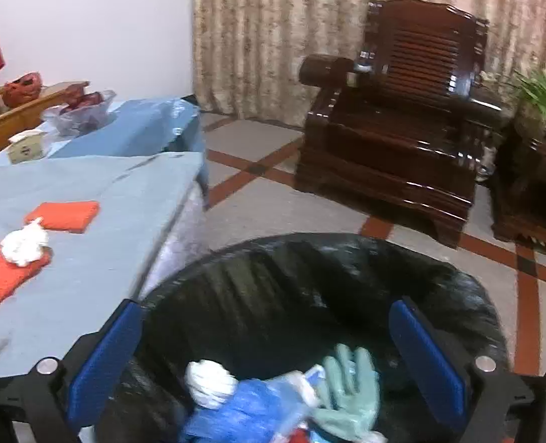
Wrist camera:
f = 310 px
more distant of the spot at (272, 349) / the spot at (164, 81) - the spot at (164, 81)
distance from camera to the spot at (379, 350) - 12.8 inches
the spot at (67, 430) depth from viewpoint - 1.7 inches
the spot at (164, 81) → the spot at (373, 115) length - 69.8 inches
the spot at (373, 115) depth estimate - 54.3 inches
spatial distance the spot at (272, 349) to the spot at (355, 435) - 5.5 inches
